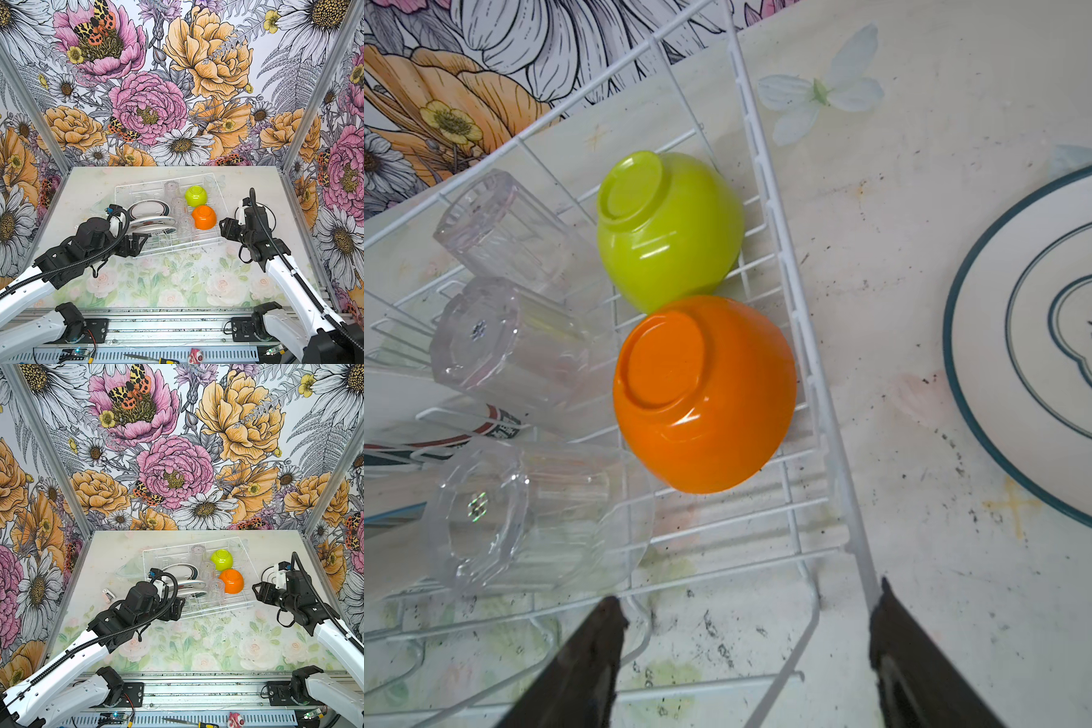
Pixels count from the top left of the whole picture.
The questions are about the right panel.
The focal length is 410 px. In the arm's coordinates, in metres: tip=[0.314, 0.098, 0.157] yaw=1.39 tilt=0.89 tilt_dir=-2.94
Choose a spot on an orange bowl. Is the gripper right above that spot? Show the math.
Orange bowl: pixel (705, 393)
Where the gripper would land: (855, 570)
Offset right in the image ~ -0.054 m
Offset up in the image ~ 0.080 m
Image right, in the arm's axes = (cos(yaw), sin(yaw)) = (cos(1.39), sin(1.39)) = (0.180, 0.984)
Image up, in the arm's axes = (-sin(yaw), cos(yaw)) = (-0.984, 0.180)
Move = offset right * image right + offset up * image up = -0.054 * (0.180, 0.984) + 0.080 * (-0.984, 0.180) = (-0.088, -0.039) m
Target = tip + move = (0.314, 0.098) + (-0.088, -0.039) = (0.226, 0.059) m
Length of the move = sqrt((-0.088)**2 + (-0.039)**2) = 0.096 m
Lined up (within 0.02 m)? 0.096 >= 0.02, so no
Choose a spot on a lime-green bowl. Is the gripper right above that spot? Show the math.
Lime-green bowl: pixel (670, 226)
Where the gripper would land: (855, 570)
Offset right in the image ~ -0.084 m
Offset up in the image ~ 0.188 m
Image right, in the arm's axes = (cos(yaw), sin(yaw)) = (cos(1.39), sin(1.39)) = (0.180, 0.984)
Image up, in the arm's axes = (-sin(yaw), cos(yaw)) = (-0.984, 0.180)
Move = offset right * image right + offset up * image up = -0.084 * (0.180, 0.984) + 0.188 * (-0.984, 0.180) = (-0.200, -0.049) m
Target = tip + move = (0.314, 0.098) + (-0.200, -0.049) = (0.114, 0.049) m
Length of the move = sqrt((-0.200)**2 + (-0.049)**2) = 0.206 m
Lined up (within 0.02 m)? 0.206 >= 0.02, so no
